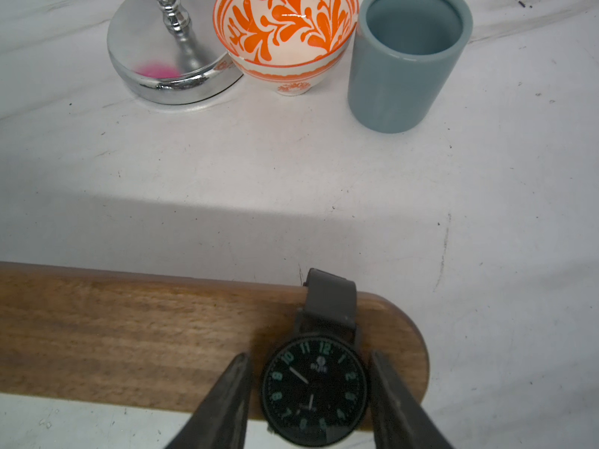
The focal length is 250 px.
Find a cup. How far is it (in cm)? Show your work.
Pixel: (397, 85)
Endpoints: (351, 56), (452, 70)
Size in pixels = sqrt((452 - 351)^2 + (70 - 56)^2) = 102 px
True size ≈ 7.0 cm
Distance from the camera = focal length * true size / size in pixels = 250 * 7.0 / 102 = 17.2 cm
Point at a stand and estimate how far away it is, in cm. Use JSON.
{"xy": [132, 330], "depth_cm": 10.4}
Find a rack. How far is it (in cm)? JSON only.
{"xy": [167, 73], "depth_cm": 23.3}
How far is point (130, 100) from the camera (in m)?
0.25
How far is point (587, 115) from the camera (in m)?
0.23
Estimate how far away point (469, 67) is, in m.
0.25
